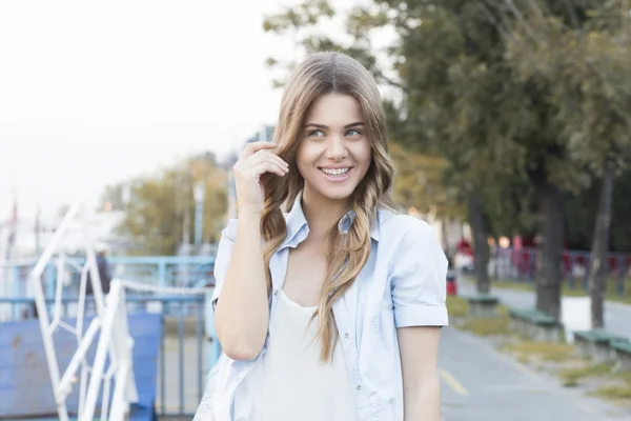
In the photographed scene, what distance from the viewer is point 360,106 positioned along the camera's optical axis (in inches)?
103

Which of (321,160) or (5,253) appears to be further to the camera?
(5,253)

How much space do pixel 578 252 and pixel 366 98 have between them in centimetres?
4708

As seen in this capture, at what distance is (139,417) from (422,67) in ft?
38.7

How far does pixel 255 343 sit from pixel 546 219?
17.4 m

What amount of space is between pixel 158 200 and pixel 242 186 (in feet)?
247

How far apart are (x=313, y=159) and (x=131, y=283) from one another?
18.5 ft

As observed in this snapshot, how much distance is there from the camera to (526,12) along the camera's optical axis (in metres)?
15.0

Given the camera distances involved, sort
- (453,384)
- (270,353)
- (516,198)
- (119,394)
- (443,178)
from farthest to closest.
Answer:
(516,198) > (443,178) > (453,384) > (119,394) > (270,353)

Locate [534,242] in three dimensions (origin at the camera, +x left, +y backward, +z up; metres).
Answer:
(-10.87, -56.72, -1.59)

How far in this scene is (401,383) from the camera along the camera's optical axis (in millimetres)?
2543

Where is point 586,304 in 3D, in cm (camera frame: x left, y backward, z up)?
(-690, -2916, -240)

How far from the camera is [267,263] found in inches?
104

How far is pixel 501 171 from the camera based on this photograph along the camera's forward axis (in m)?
16.9

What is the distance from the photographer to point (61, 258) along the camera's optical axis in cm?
572

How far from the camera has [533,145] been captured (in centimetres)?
1755

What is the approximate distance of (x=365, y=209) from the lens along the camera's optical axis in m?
2.67

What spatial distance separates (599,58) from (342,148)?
10547mm

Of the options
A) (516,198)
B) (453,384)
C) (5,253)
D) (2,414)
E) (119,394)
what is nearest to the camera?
(119,394)

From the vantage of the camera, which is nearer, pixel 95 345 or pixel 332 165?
pixel 332 165

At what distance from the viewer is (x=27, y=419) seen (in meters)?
6.38

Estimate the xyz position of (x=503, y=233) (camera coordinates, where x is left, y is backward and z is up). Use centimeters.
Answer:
(-829, -5050, -100)

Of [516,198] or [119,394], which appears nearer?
[119,394]
